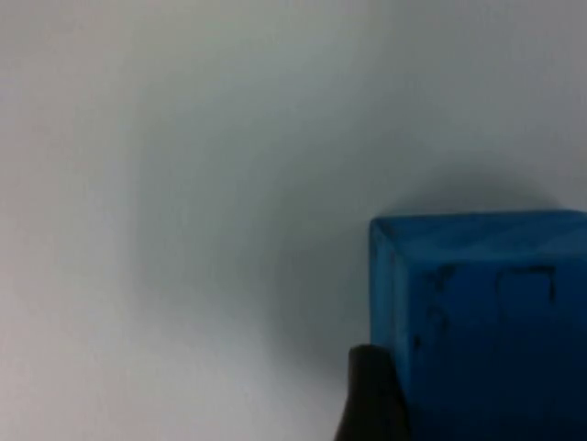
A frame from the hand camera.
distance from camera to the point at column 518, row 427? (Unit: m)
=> 0.091 m.
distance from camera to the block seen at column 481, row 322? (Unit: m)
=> 0.089 m.
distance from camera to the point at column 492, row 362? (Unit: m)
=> 0.090 m.
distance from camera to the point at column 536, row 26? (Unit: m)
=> 0.129 m.
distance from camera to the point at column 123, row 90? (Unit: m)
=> 0.133 m.
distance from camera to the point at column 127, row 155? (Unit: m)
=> 0.135 m.
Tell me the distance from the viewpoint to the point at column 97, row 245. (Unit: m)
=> 0.139 m.
